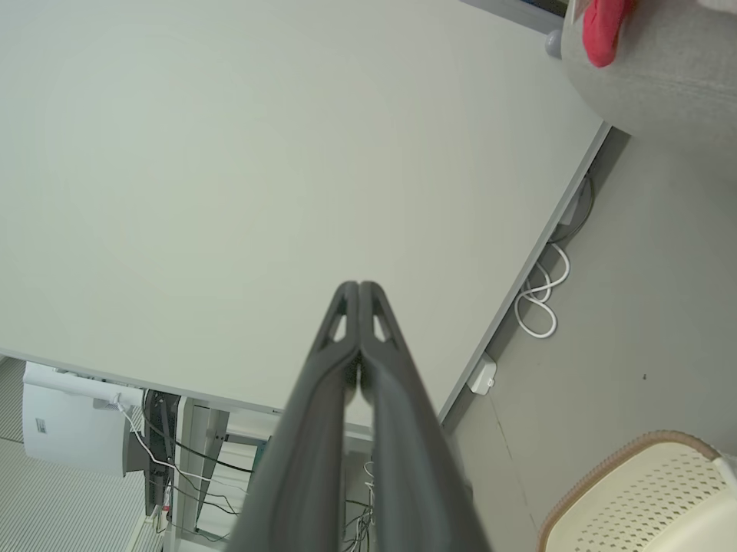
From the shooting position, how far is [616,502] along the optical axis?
44.2 cm

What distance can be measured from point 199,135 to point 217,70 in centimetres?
11.3

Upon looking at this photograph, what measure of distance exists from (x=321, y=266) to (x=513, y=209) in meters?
0.403

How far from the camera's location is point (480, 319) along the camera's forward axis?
2.862ft

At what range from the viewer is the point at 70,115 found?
621mm

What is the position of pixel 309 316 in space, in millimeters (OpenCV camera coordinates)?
(-134, 92, 849)

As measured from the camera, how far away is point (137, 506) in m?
1.701

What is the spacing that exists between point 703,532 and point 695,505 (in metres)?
0.034

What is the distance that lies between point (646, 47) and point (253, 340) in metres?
0.841

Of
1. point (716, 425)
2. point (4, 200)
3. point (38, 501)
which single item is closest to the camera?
point (716, 425)

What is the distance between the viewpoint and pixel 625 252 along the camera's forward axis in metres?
0.655

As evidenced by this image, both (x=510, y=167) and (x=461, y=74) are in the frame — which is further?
(x=510, y=167)

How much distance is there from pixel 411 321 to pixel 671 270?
1.597ft

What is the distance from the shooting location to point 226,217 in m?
0.726

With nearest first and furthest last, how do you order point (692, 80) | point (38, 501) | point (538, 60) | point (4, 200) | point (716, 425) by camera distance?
point (692, 80), point (716, 425), point (538, 60), point (4, 200), point (38, 501)

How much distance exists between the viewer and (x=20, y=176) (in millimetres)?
668

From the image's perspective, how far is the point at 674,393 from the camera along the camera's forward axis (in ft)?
1.689

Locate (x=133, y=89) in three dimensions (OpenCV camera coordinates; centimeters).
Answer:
(-39.3, -31.2, 60.7)

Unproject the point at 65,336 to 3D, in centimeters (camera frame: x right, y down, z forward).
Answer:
(-71.2, 14.2, 85.2)

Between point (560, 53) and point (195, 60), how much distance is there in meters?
0.591

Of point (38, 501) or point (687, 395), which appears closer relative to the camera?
point (687, 395)

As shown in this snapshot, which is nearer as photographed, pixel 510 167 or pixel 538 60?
pixel 538 60

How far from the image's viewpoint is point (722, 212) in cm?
50.7
